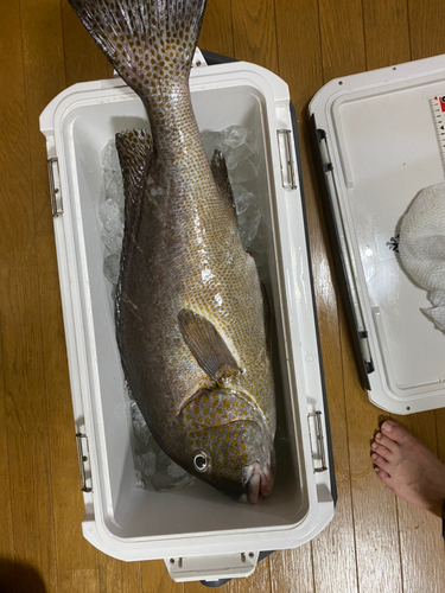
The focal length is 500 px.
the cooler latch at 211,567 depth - 0.608 m
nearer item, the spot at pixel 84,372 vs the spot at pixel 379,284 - the spot at pixel 84,372
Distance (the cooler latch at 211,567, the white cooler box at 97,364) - 0.286 m
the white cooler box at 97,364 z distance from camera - 0.648 m
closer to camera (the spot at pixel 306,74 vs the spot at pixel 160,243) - the spot at pixel 160,243
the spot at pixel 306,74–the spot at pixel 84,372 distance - 0.635 m
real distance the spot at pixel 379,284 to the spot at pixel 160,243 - 0.409 m
